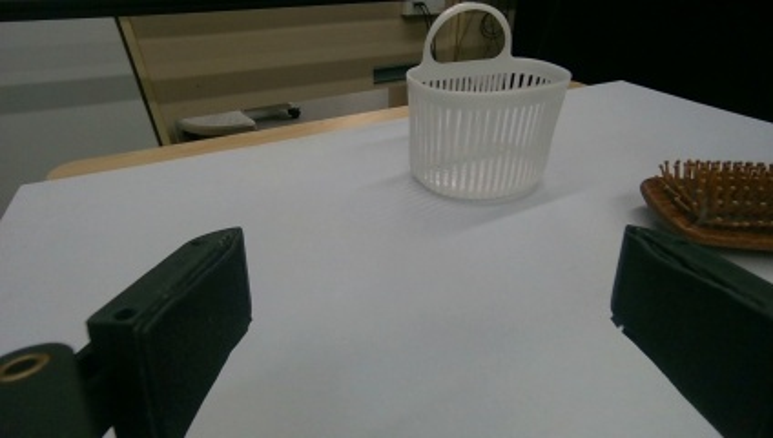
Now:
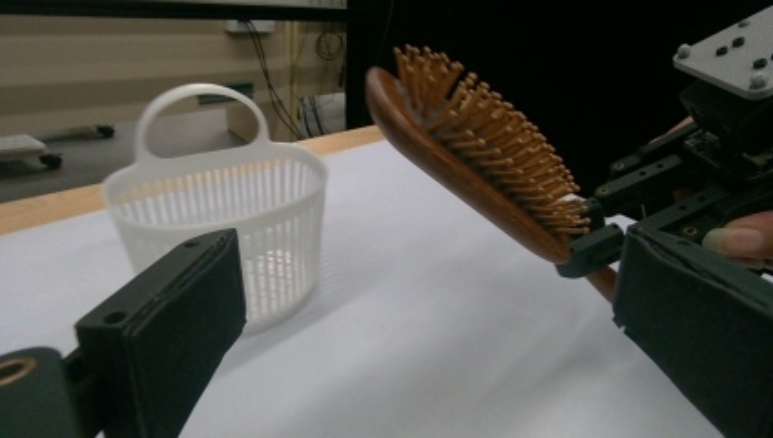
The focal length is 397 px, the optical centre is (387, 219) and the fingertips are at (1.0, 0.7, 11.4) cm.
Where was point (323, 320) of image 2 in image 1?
[550, 204]
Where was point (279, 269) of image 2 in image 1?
[512, 164]
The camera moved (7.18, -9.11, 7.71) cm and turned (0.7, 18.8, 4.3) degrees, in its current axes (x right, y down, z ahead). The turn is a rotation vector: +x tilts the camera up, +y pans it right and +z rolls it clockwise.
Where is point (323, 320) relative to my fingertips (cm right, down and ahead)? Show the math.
Same point in image 1: (550, 204)
Lens distortion: small
Without the rotation = (550, 204) rotated by (-0.7, -18.8, -4.3) degrees = (410, 203)
Shift in y = 203 − 320 = -117 px
Pixels from centre = 203 − 219 = -16 px
Depth = (focal length × move down − pixels from centre × move ahead) ÷ shift = (397 × (-9.11) − (-16) × 7.71) ÷ (-117) = (-3616.67 − (-123.36)) ÷ (-117) = -3493.31 ÷ (-117) = 29.9 cm
Right of the camera = (x − centre x) × depth ÷ focal length = (323 − 387) × 29.9 ÷ 397 = -4.8 cm
Down from the camera = (y − centre y) × depth ÷ focal length = (320 − 219) × 29.9 ÷ 397 = 7.6 cm
Offset = (right, down, depth) − fingertips = (-4.8, 7.6, 29.9) − (1.0, 0.7, 11.4) = (-5.8, 6.9, 18.5) cm
Would closing now pinch that exact spot? no
